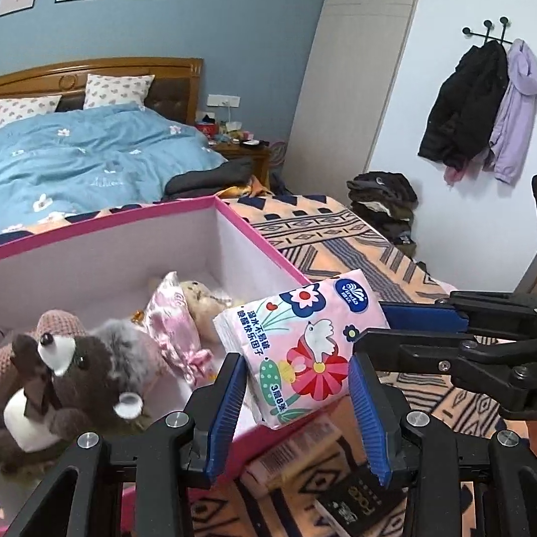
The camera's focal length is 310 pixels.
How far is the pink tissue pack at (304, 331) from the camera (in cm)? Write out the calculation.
Actual span ≈ 5.0 cm
Opposite edges: (288, 291), (331, 398)
Span in the image = √((331 − 288)² + (398 − 291)²) = 115 px
Depth = focal length × actual span ÷ span in the image = 310 × 5.0 ÷ 115 = 13.5 cm
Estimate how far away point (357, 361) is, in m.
0.112
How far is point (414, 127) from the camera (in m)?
1.496
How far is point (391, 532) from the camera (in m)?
0.190
